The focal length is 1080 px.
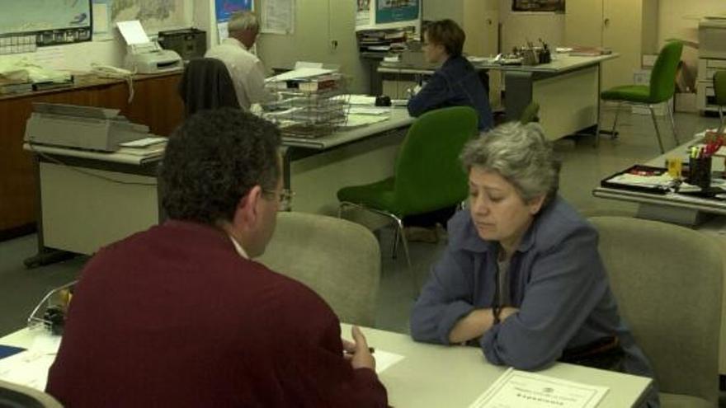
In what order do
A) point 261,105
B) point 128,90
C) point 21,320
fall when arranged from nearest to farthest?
point 21,320
point 261,105
point 128,90

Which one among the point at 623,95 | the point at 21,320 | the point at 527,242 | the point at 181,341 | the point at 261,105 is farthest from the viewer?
the point at 623,95

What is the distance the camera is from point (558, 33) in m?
11.1

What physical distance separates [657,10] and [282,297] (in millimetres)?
10032

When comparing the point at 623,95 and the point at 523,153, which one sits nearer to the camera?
the point at 523,153

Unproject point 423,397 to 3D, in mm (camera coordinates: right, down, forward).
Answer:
(121, 387, 2150)

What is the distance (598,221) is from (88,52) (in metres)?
5.10

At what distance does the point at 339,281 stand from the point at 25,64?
13.9ft

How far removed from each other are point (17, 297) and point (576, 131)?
527cm

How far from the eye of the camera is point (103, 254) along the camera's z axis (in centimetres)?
184

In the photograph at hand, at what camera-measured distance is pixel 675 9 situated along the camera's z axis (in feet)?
35.7

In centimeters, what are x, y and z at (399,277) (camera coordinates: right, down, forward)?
(18, 37, 540)

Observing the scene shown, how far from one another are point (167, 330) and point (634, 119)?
9209mm

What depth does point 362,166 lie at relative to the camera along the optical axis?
578 cm

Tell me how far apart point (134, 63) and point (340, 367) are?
226 inches

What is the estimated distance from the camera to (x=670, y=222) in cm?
389

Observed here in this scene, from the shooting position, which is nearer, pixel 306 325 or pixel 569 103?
pixel 306 325

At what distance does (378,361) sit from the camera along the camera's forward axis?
92.0 inches

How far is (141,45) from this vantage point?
7.23m

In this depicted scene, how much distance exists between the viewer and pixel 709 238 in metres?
2.70

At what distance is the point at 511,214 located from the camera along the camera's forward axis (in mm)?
2502

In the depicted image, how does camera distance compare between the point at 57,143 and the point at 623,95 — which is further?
the point at 623,95

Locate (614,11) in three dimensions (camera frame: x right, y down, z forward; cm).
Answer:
(248, -190, 1063)
